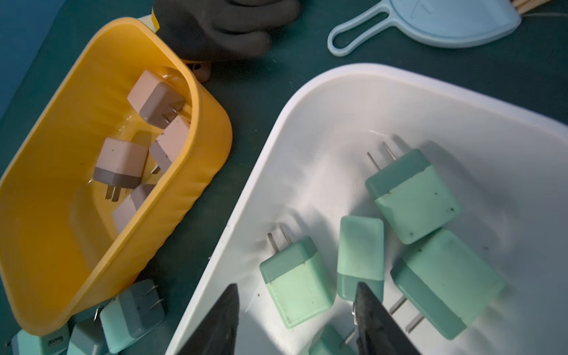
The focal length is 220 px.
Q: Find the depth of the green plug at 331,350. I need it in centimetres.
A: 14.3 centimetres.
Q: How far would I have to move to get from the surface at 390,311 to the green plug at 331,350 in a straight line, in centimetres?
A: 4.8 centimetres.
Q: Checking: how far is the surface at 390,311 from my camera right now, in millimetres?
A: 155 millimetres.
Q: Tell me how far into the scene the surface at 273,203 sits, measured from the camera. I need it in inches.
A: 5.9 inches.
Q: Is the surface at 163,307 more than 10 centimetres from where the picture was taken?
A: Yes.
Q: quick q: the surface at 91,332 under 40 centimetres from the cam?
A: Yes.
